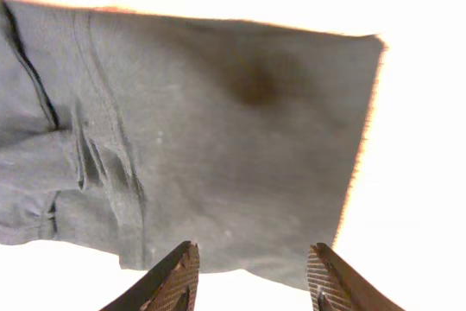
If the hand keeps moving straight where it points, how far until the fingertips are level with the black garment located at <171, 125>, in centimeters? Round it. 11 centimeters.
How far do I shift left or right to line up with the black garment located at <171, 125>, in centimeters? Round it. 6 centimeters to the left.
